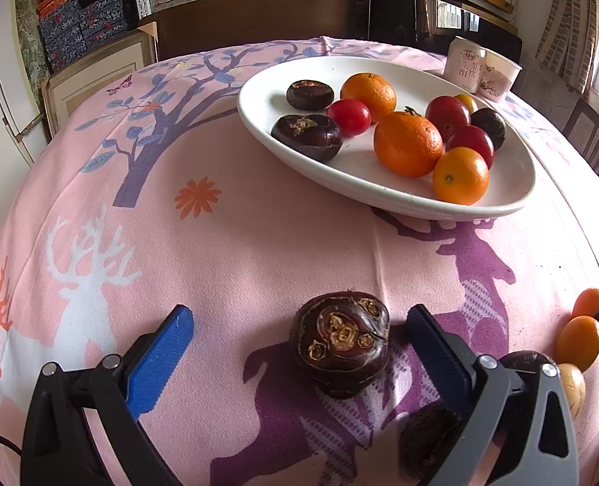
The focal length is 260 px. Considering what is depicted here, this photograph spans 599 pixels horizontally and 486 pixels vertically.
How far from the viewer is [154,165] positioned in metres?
0.18

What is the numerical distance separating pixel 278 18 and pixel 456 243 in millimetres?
1082

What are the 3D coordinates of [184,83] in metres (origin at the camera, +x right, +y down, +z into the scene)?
(-0.157, -0.216, 0.274)

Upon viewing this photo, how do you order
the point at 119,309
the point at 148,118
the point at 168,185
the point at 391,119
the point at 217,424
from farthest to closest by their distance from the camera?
1. the point at 148,118
2. the point at 168,185
3. the point at 391,119
4. the point at 119,309
5. the point at 217,424

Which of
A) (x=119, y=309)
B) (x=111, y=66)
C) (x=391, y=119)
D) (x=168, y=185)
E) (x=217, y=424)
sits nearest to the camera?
(x=217, y=424)

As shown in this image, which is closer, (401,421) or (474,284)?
(401,421)

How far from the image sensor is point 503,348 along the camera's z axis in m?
0.10

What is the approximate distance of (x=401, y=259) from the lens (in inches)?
5.11

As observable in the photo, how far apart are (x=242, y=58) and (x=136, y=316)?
40.1 cm

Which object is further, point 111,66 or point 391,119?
point 111,66

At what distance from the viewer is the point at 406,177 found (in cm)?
15.4

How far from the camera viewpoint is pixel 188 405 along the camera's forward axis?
0.09 m

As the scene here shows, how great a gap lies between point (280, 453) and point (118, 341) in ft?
0.31

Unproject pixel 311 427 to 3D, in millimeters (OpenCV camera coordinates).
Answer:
(5, 76, 86)

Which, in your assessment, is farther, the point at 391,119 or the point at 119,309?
the point at 391,119

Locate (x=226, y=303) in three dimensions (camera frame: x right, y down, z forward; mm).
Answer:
(-34, 29, 116)

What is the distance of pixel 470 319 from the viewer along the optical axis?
10.9 centimetres

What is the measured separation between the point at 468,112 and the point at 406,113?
82mm

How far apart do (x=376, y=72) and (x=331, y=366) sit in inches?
12.06

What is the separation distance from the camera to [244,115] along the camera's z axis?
5.53 inches

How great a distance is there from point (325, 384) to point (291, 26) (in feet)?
3.75

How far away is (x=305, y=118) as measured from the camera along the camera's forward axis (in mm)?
148

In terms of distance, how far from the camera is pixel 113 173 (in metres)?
0.17
